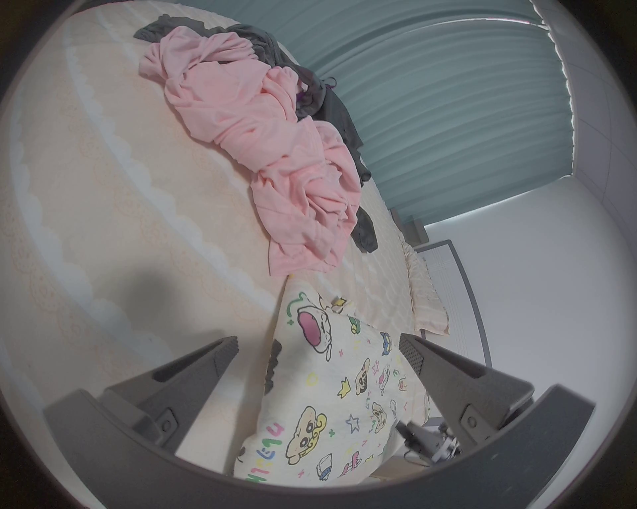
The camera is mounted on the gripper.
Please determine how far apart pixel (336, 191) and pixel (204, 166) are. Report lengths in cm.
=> Straight-line distance, pixel (336, 191) to pixel (204, 166): 15.1 centimetres.
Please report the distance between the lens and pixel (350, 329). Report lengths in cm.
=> Measured from the camera, pixel (350, 329) is 18.1 centimetres away.
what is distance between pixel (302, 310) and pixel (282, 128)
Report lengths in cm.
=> In the real scene, pixel (302, 310) and pixel (282, 128) are separated by 18.1 centimetres, point to point.
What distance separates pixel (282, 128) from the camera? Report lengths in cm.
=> The distance between the camera and pixel (282, 128) comes out to 15.2 centimetres.
